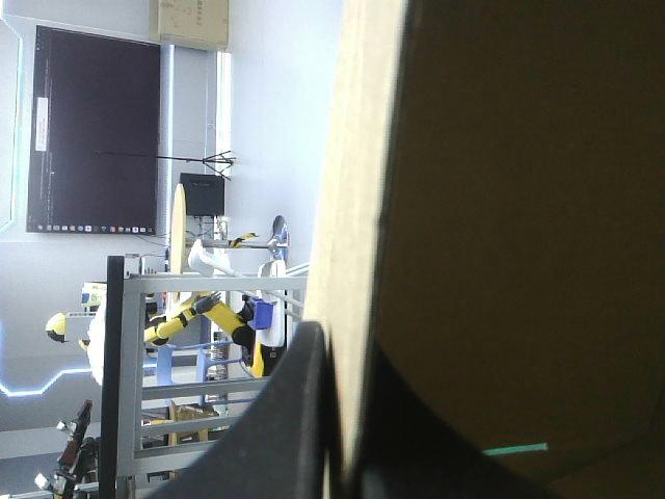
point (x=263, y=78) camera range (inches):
167.0
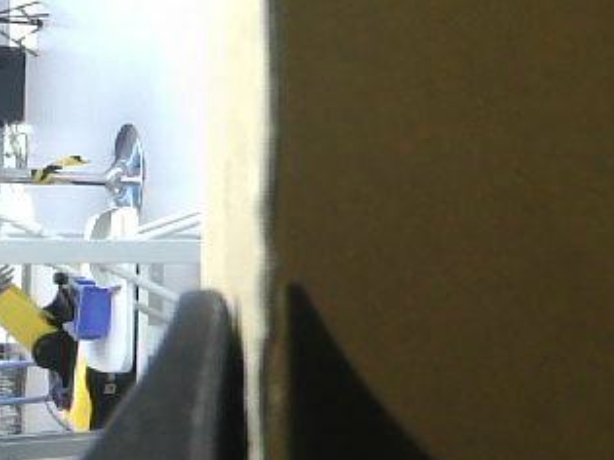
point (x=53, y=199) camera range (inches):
147.2
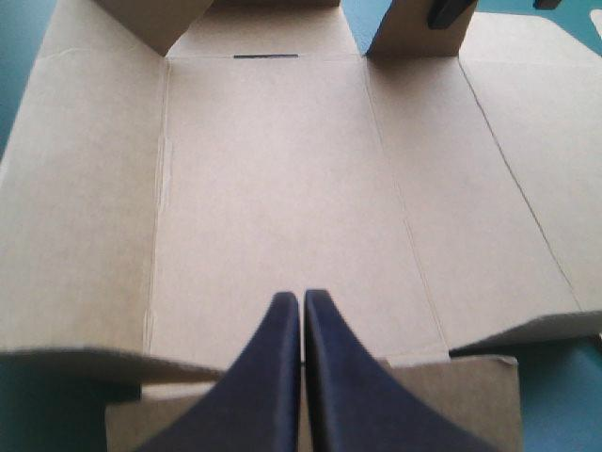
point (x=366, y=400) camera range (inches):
2.8
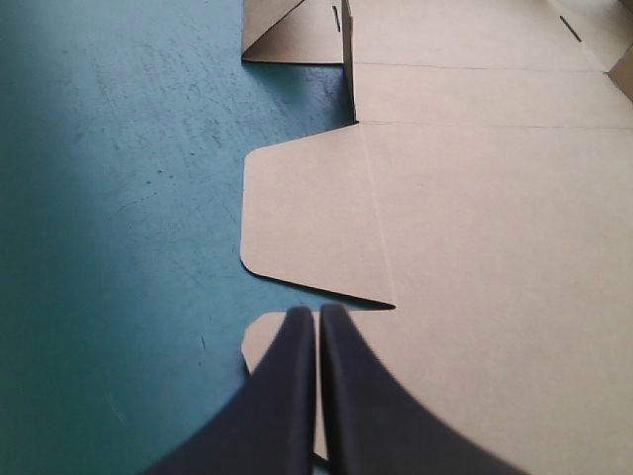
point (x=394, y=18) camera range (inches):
22.4
